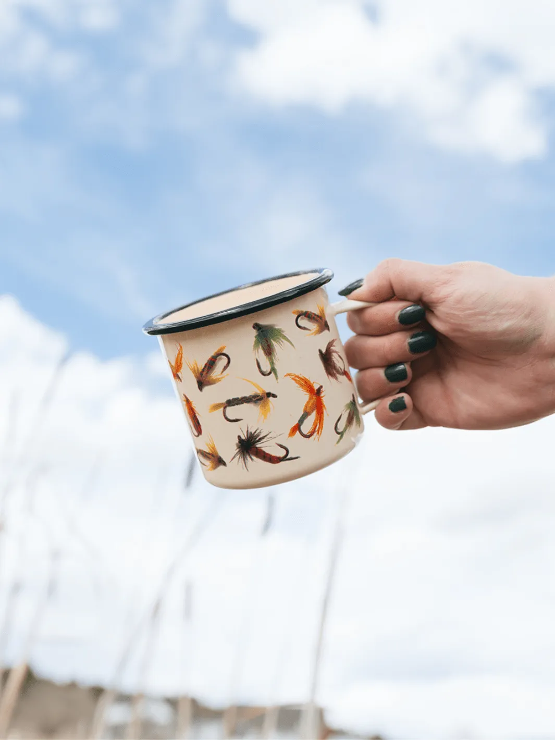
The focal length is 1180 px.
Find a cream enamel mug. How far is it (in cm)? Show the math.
Pixel: (262, 380)
Opposite edges: (241, 286), (289, 479)
Span in pixels = √((289 - 241)² + (479 - 286)²) = 199 px
Real span ≈ 8.9 cm
Depth = focal length · real span / span in pixels = 1180 · 8.9 / 199 = 52.8 cm
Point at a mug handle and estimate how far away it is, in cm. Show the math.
Pixel: (343, 310)
Opposite edges: (347, 298), (371, 410)
Span in pixels = √((371 - 347)² + (410 - 298)²) = 115 px
Real span ≈ 5.5 cm
Depth = focal length · real span / span in pixels = 1180 · 5.5 / 115 = 56.4 cm
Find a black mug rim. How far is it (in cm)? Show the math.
Pixel: (241, 308)
Opposite edges: (144, 332), (332, 274)
Span in pixels = √((332 - 144)² + (332 - 274)²) = 197 px
Real span ≈ 8.6 cm
Depth = focal length · real span / span in pixels = 1180 · 8.6 / 197 = 51.5 cm
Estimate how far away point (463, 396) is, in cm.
63.7
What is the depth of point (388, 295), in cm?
58.0
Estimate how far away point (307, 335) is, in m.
0.531
